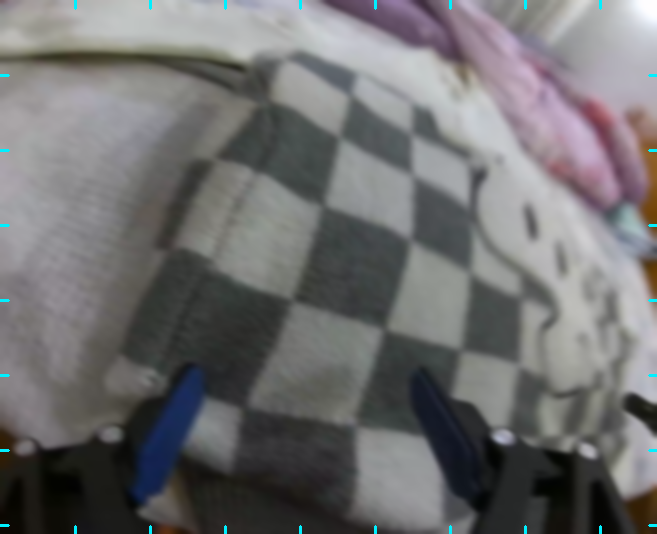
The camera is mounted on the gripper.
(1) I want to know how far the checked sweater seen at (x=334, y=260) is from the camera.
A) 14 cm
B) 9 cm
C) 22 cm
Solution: A
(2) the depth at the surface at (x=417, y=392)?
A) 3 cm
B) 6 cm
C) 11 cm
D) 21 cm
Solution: C
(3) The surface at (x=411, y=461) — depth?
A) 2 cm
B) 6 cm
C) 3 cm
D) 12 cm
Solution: D
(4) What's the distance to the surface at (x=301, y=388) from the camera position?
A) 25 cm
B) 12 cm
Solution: B
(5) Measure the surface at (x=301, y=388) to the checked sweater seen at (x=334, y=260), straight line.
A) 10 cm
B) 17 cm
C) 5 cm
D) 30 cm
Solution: C
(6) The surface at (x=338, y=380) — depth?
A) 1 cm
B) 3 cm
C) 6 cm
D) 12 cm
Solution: D
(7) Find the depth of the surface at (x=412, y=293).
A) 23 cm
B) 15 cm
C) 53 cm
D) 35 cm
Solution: B
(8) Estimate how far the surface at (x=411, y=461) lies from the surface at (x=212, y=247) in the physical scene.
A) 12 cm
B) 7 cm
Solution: A
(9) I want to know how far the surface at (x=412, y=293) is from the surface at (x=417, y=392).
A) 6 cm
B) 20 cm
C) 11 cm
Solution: A
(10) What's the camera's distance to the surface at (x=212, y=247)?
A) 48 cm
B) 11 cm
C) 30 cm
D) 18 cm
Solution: B
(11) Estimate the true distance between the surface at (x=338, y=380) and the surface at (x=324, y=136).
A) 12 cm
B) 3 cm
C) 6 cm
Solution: A
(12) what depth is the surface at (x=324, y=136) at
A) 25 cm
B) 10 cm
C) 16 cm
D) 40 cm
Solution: C
